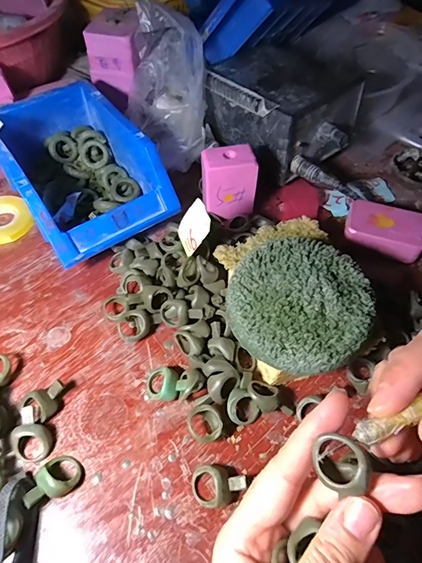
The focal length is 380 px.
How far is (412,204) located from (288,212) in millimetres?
140

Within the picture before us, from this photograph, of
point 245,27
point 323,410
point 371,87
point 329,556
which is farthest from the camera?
point 371,87

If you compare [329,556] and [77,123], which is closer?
[329,556]

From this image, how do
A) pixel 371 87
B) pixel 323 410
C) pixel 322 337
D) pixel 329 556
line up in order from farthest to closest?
pixel 371 87, pixel 322 337, pixel 323 410, pixel 329 556

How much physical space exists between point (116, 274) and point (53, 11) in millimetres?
347

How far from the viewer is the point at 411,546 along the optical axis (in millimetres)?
229

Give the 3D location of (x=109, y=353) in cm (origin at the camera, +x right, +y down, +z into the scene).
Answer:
(-8.4, 5.9, 31.5)

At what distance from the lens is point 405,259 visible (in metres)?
0.362

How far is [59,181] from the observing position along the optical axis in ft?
1.312

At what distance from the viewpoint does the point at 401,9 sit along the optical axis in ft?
1.837

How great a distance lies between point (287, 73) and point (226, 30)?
0.087 metres

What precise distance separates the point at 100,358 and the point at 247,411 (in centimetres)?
12.5

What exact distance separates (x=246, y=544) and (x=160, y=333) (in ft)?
0.590

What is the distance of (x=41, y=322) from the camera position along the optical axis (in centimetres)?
33.2

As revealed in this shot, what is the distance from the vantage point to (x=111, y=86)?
1.459 feet

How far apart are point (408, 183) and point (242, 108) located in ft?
0.662

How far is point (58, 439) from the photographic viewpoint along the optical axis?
276 millimetres

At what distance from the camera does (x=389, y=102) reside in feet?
1.507

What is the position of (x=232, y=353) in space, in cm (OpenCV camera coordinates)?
(1.7, 5.5, 29.3)

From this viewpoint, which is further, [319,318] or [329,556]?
[319,318]

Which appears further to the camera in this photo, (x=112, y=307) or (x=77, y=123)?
(x=77, y=123)

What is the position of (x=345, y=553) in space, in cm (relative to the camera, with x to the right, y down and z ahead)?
(5.5, 11.2, 15.7)

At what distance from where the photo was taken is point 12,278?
0.360 meters
